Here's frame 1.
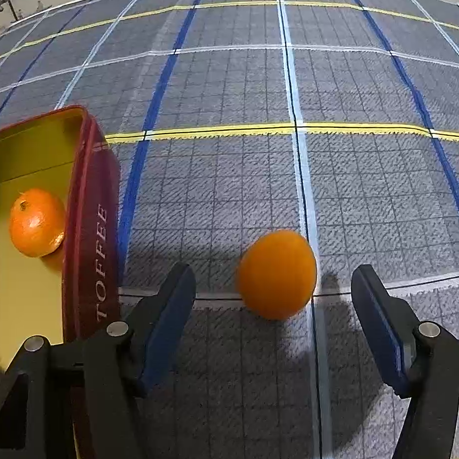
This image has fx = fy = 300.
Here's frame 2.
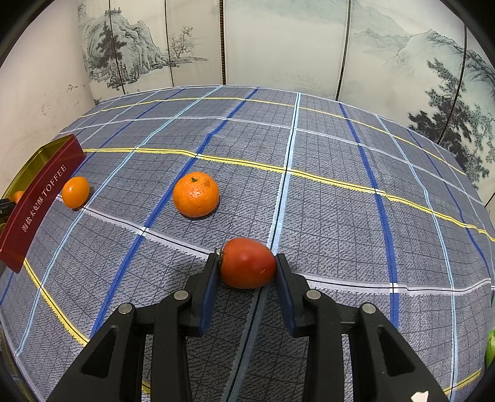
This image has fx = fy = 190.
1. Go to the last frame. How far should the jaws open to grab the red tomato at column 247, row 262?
It measures about 3.1 centimeters.
